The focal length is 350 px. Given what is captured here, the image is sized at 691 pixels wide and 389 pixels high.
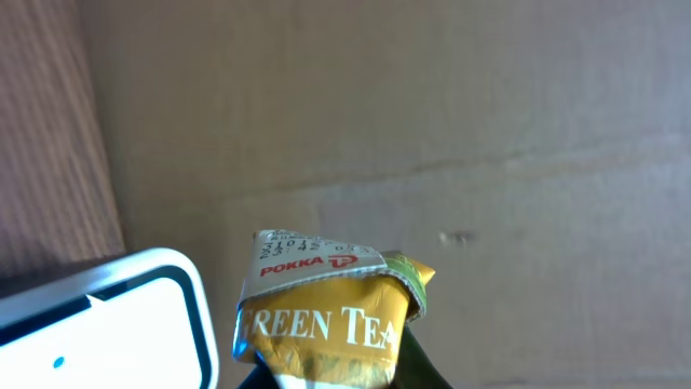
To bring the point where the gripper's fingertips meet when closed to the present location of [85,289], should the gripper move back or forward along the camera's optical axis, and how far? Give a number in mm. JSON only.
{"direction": "forward", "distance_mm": 37}

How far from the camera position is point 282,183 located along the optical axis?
9.34 inches

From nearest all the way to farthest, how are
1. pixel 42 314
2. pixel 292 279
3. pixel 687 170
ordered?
pixel 292 279 < pixel 42 314 < pixel 687 170

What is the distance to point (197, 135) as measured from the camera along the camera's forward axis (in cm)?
24.6

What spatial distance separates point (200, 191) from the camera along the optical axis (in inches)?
9.76

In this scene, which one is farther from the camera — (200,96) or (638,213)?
(200,96)

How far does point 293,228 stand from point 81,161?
0.142 metres

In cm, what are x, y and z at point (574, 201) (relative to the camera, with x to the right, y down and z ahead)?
(13.8, 0.5, 20.6)

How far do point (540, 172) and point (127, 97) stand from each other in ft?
0.933

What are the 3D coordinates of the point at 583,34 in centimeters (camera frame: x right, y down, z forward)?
(13.9, -9.2, 20.0)

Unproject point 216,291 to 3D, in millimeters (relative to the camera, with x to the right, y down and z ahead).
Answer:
(-90, 70, 249)

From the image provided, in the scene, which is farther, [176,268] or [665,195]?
[665,195]

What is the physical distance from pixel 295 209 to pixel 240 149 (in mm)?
56

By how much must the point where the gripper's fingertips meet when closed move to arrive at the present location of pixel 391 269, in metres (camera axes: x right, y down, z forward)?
(0.011, -0.019, -0.020)

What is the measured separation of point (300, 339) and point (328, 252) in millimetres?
22

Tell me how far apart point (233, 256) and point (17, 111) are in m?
0.146

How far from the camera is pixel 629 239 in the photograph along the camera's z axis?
20.3 centimetres

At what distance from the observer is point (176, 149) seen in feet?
0.817

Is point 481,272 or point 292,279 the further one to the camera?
point 481,272

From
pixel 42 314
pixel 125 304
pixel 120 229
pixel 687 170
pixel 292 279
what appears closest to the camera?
pixel 292 279

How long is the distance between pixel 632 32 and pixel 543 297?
0.160 m

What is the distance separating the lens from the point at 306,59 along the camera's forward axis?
0.229 meters

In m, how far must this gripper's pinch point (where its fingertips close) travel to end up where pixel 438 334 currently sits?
0.156

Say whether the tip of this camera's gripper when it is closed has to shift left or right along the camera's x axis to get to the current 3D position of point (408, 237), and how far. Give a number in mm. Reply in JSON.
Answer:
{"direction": "right", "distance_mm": 43}

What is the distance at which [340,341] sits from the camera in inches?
2.56

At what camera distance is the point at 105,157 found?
0.241m

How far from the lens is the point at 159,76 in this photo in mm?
248
